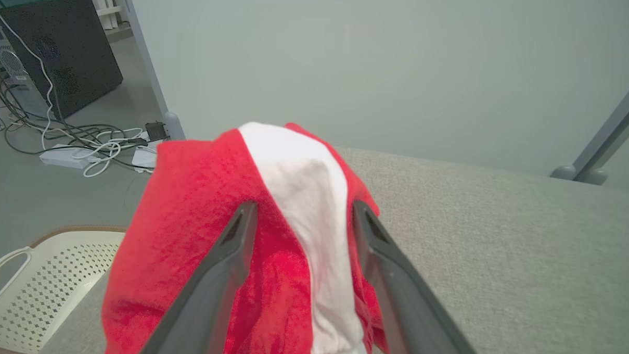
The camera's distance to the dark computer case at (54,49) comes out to 37.0 inches.
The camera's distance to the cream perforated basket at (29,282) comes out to 17.8 inches.
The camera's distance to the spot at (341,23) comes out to 17.6 inches.
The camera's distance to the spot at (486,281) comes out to 7.4 inches.
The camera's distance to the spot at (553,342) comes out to 5.9 inches.
